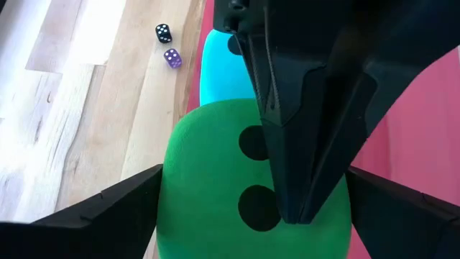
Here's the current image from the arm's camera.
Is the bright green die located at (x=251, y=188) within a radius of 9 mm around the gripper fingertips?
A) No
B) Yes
A
